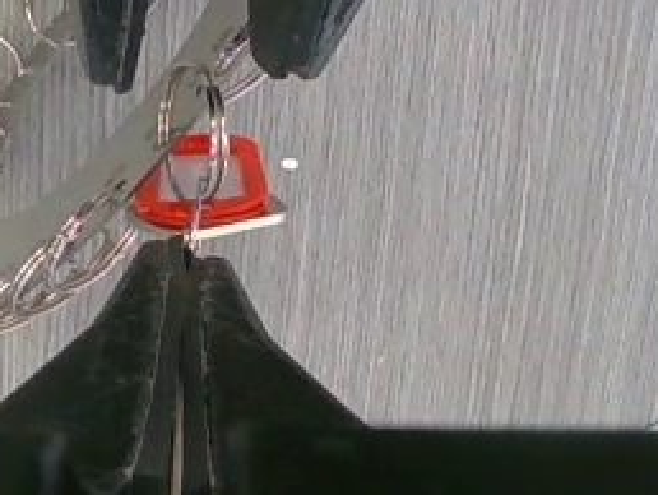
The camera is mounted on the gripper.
Prompt: The surface at (246, 246) closer than 0.6m to the lens?
Response: yes

Prompt: What's the as-the-crow-flies distance from the surface at (320, 105) to the surface at (210, 340)?
Response: about 0.218m

Prompt: how far away is the surface at (246, 246) from the surface at (447, 6)
Response: about 0.101m

Prompt: Can you estimate how far the surface at (388, 105) is from the surface at (603, 396)?
Response: about 0.153m

Prompt: The surface at (388, 105) closer than 0.21m to the lens?
Response: no

Prompt: what depth is the surface at (447, 6) at
Response: about 0.326m

Prompt: What's the distance from my viewpoint to the surface at (603, 396)?
Response: about 0.405m

Prompt: How far into the scene is the surface at (638, 246), counting from the camera?
Response: about 0.389m

